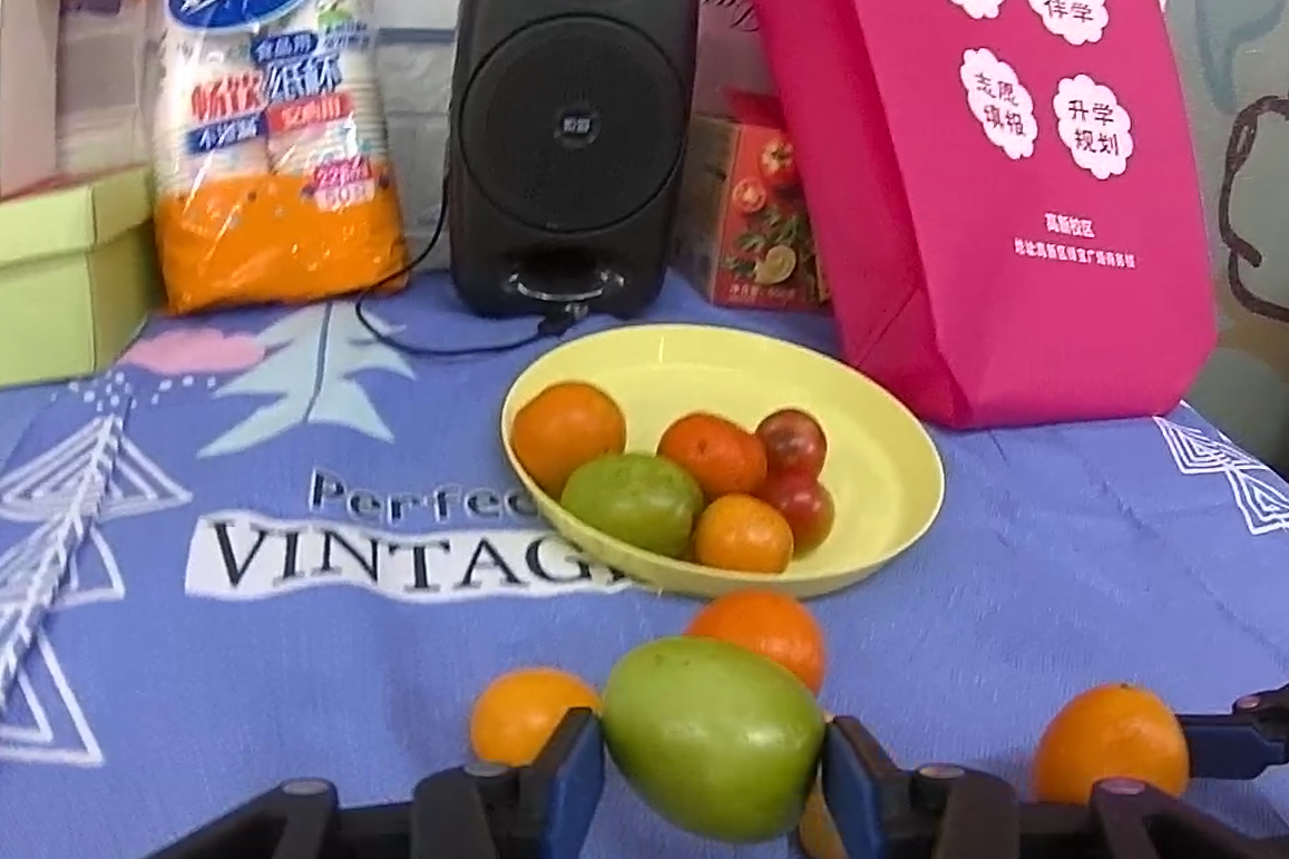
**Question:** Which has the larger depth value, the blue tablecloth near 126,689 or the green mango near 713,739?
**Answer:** It's the blue tablecloth.

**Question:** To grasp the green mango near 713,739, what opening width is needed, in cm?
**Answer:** It's about 4.0 centimeters across.

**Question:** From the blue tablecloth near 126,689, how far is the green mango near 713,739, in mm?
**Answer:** About 178 millimeters.

